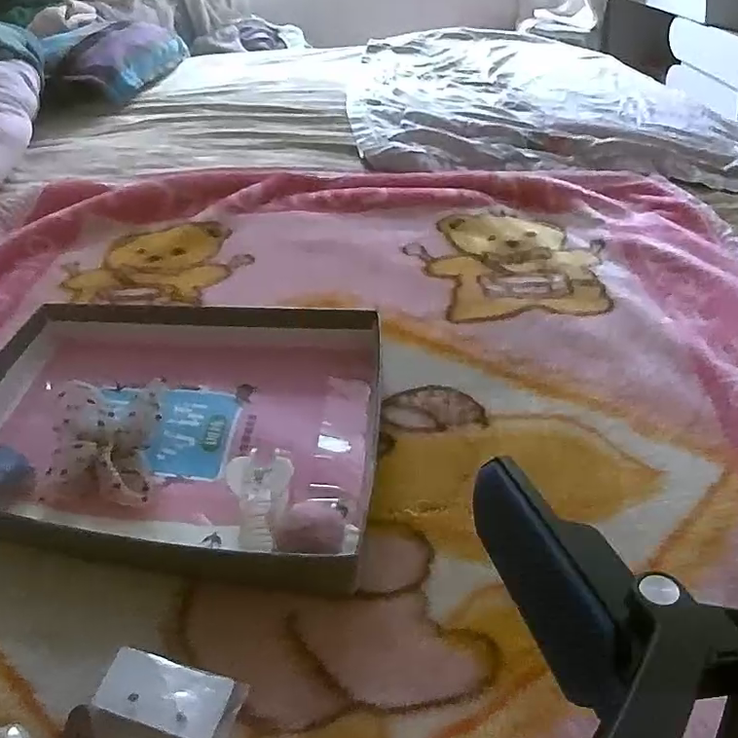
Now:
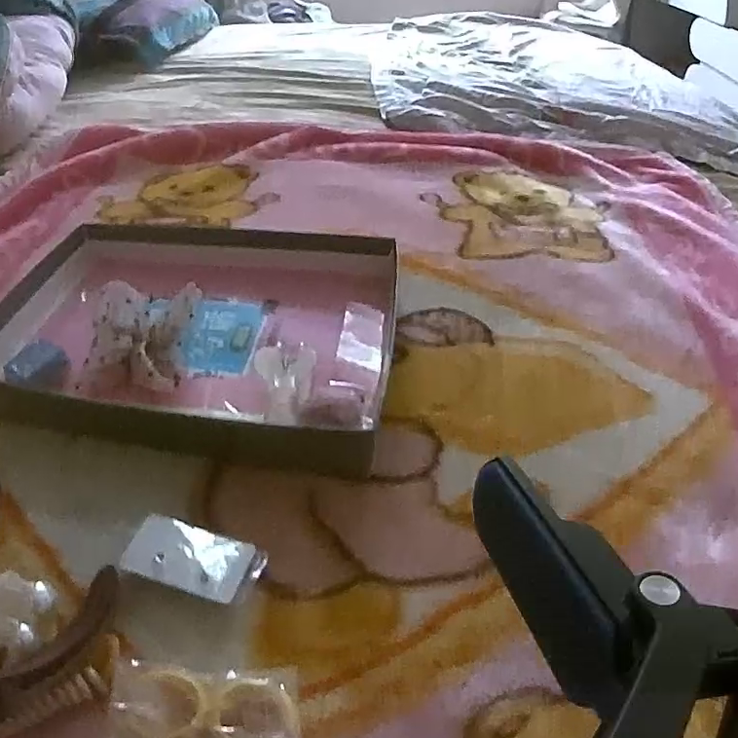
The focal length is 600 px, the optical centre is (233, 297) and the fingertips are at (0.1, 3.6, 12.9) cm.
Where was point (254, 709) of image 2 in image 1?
out of view
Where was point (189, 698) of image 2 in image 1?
out of view
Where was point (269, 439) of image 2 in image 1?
[245, 561]
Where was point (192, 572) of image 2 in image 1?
[168, 712]
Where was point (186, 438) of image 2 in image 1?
[158, 558]
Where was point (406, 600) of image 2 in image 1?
[394, 729]
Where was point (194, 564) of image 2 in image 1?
[169, 703]
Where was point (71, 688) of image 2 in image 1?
out of view
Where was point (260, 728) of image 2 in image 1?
out of view
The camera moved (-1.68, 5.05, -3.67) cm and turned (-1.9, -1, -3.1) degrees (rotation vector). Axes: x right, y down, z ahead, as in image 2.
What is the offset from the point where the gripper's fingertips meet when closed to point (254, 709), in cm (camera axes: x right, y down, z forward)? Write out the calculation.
Match in image 1: out of view, so can't triangulate
Depth ≈ 21.0 cm
Right of the camera ≈ 0.9 cm
Down from the camera ≈ 17.5 cm
Offset = (right, down, depth) - fingertips = (0.9, 17.5, 21.0) - (0.1, 3.6, 12.9) = (0.8, 13.9, 8.1) cm
Would closing now pinch that exact spot? no
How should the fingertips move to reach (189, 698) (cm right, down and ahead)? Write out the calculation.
Match in image 1: out of view, so can't triangulate
Depth ≈ 21.5 cm
Right of the camera ≈ -1.9 cm
Down from the camera ≈ 17.2 cm
Offset = (right, down, depth) - fingertips = (-1.9, 17.2, 21.5) - (0.1, 3.6, 12.9) = (-2.0, 13.6, 8.6) cm
Would closing now pinch that exact spot? no
